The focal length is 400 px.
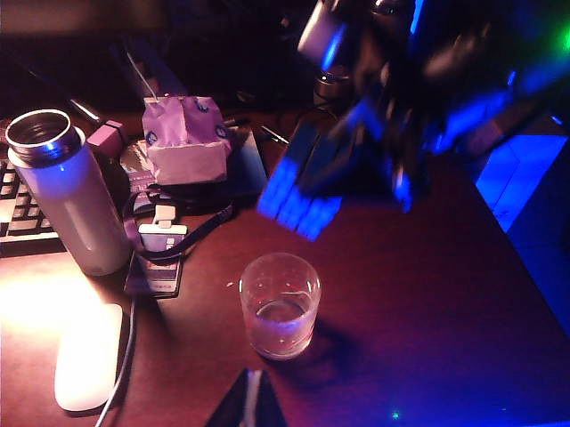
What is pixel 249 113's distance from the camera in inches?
28.50

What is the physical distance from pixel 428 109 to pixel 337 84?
456mm

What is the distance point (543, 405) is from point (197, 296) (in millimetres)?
389

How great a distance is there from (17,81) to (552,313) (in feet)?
3.002

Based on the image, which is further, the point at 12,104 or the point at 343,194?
the point at 12,104

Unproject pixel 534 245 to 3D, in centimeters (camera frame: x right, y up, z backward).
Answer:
(88.4, -11.5, -148.5)

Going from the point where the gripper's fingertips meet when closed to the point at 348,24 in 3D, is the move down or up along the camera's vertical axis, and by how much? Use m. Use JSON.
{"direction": "up", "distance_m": 0.156}

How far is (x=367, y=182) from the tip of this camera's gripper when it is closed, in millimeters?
209

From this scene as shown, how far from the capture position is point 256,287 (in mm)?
429

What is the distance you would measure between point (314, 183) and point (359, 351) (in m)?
0.233

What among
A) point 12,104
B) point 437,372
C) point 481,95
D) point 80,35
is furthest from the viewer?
point 12,104

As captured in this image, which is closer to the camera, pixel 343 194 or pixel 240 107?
pixel 343 194

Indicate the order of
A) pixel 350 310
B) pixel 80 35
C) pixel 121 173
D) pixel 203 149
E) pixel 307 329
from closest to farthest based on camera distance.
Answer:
pixel 307 329
pixel 350 310
pixel 203 149
pixel 121 173
pixel 80 35

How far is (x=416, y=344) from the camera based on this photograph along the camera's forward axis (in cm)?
45.1

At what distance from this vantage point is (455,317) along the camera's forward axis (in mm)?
475

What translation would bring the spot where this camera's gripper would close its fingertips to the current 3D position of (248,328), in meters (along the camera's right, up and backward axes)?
(-0.036, -0.078, -0.314)

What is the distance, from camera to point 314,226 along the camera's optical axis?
32.5 centimetres

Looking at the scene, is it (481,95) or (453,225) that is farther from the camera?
(453,225)

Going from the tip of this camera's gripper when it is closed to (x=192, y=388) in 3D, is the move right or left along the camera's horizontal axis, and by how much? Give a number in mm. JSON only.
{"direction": "left", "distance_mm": 92}

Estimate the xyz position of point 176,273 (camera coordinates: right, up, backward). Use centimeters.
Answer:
(-14.2, -7.3, -49.6)

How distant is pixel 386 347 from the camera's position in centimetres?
44.7

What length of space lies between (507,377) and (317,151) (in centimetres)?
32.5

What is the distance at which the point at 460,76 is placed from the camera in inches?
9.94

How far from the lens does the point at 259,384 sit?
85 mm

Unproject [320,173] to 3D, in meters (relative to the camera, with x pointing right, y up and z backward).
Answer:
(0.020, 0.030, -0.296)

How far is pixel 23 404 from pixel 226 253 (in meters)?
0.258

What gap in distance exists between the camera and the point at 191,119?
0.565 meters
